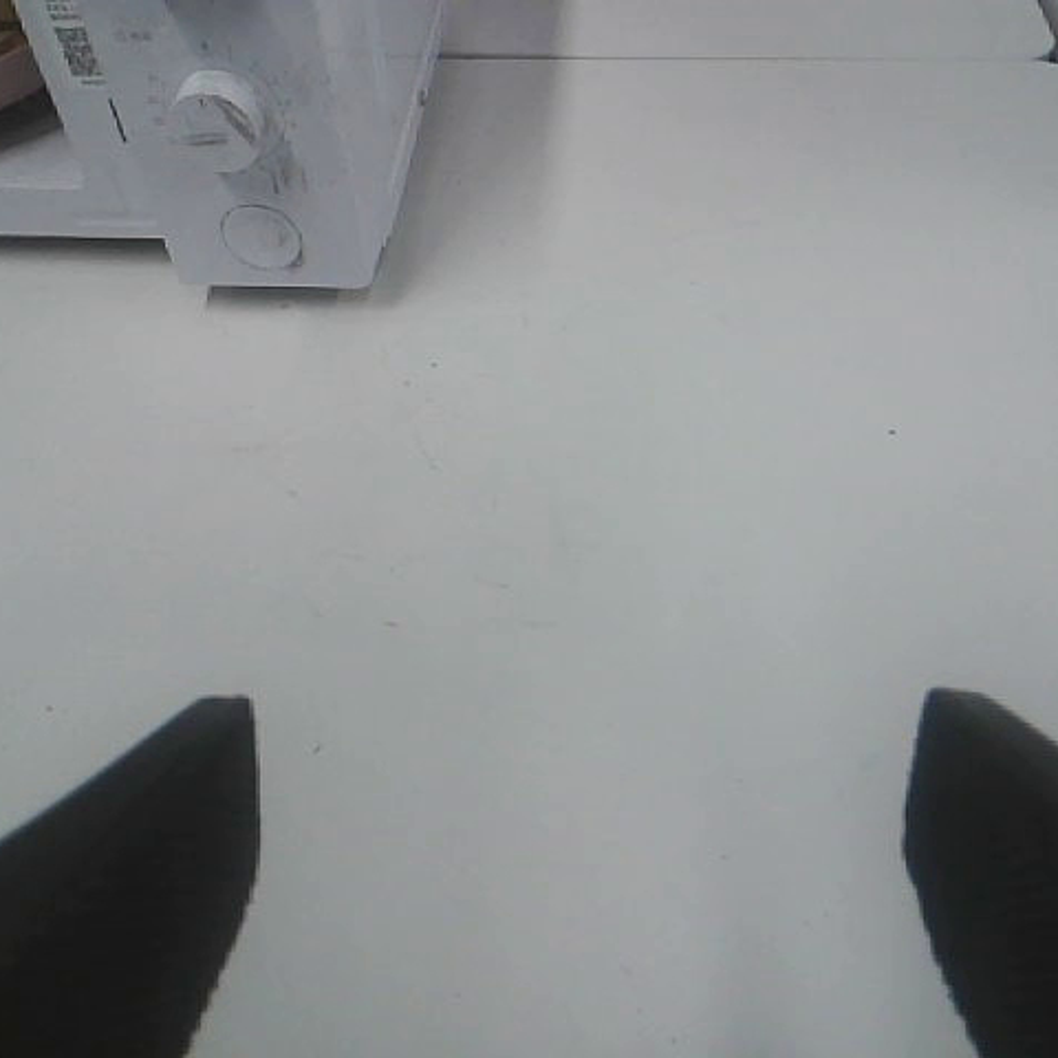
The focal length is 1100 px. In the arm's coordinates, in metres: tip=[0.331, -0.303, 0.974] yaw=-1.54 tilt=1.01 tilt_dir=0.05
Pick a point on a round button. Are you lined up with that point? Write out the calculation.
Round button: at (258, 232)
Going straight down, the gripper lands: below the picture
Offset right in the picture ≈ -0.144 m
Offset up in the picture ≈ 0.345 m
Picture right, in the arm's axes = (cos(yaw), sin(yaw)) = (cos(-1.54), sin(-1.54)) = (0.031, -1.000)
Picture up, in the arm's axes = (-sin(yaw), cos(yaw)) = (1.000, 0.031)
Move = offset right * picture right + offset up * picture up = -0.144 * (0.031, -1.000) + 0.345 * (1.000, 0.031) = (0.341, 0.155) m
Target = tip + move = (0.331, -0.303) + (0.341, 0.155) = (0.672, -0.148) m
Distance to move = sqrt(0.341^2 + 0.155^2) = 0.375 m
Lined up (within 0.02 m)? 0.375 >= 0.02, so no
